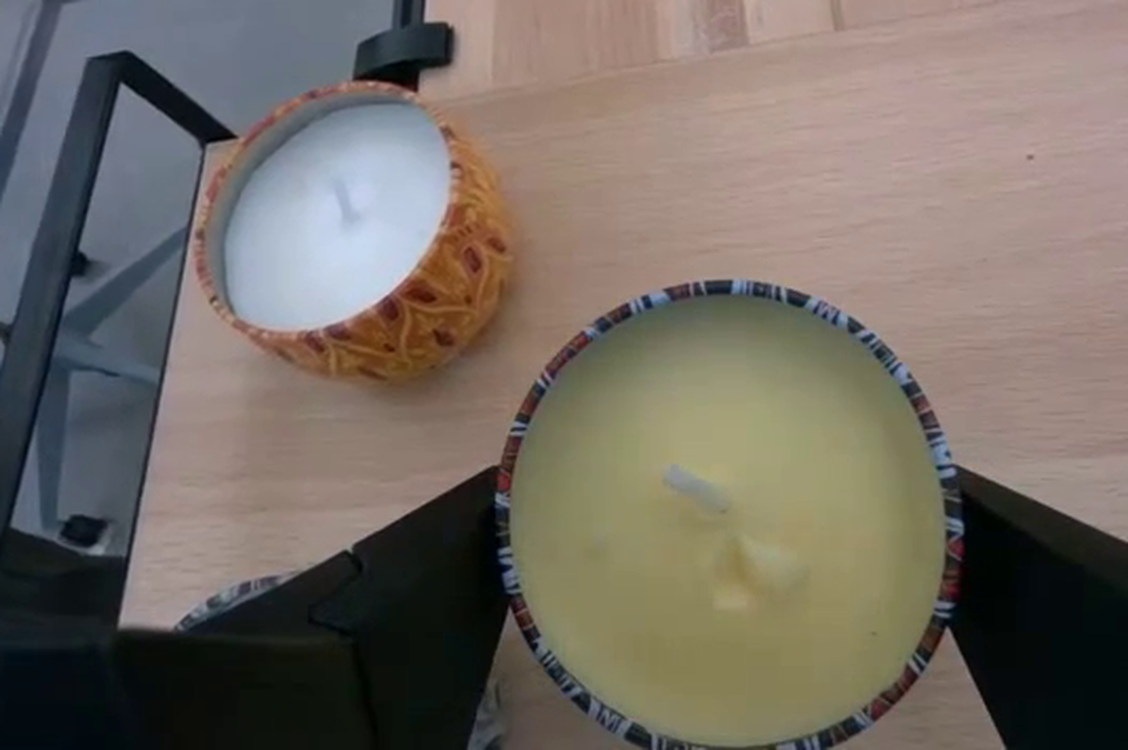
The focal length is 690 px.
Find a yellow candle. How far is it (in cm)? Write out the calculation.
Position in the image: (732, 515)
Endpoints: (498, 515), (960, 515)
Size in the image = 960 - 498 = 462 px
Physical size ≈ 5.7 cm
Distance from the camera = focal length · physical size / size in the image = 690 · 5.7 / 462 = 8.5 cm
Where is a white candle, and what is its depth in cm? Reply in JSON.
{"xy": [351, 230], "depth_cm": 13.1}
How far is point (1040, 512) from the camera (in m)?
0.085
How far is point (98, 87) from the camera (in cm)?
15.9
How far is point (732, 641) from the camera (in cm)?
8.2
